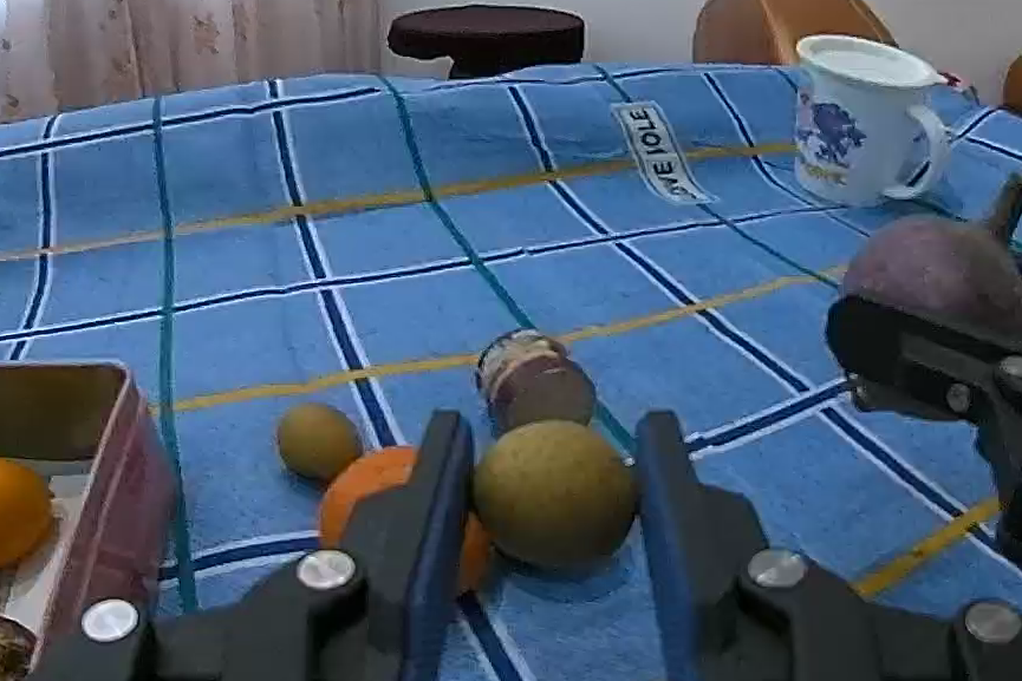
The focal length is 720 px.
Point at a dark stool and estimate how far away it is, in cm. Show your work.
Position in the image: (485, 38)
Endpoints: (389, 45), (584, 34)
Apparent size = √((584 - 389)² + (45 - 34)²) = 195 px
Real size ≈ 58.0 cm
Distance from the camera = focal length · real size / apparent size = 720 · 58.0 / 195 = 214.2 cm
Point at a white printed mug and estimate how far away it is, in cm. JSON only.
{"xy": [865, 118], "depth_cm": 42.3}
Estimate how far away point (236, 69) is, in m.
1.713
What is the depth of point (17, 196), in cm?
34.8
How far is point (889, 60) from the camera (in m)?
0.450
